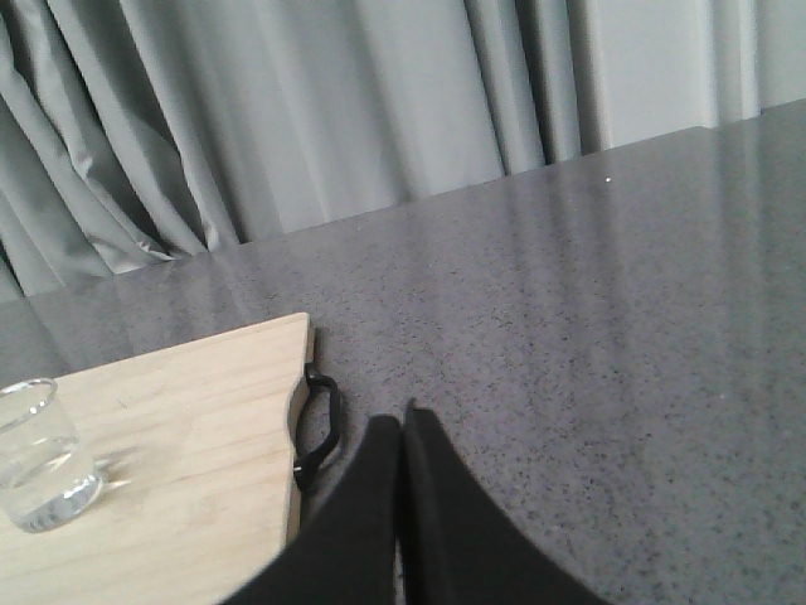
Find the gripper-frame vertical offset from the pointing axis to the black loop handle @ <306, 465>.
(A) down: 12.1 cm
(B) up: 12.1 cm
(A)

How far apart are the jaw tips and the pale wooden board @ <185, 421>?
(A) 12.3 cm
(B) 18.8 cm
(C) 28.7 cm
(C)

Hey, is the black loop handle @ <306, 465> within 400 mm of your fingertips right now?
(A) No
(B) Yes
(B)

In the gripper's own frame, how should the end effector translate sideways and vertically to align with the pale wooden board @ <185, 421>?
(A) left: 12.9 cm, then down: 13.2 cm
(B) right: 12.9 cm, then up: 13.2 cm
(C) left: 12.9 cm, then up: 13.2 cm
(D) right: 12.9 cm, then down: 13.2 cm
(A)

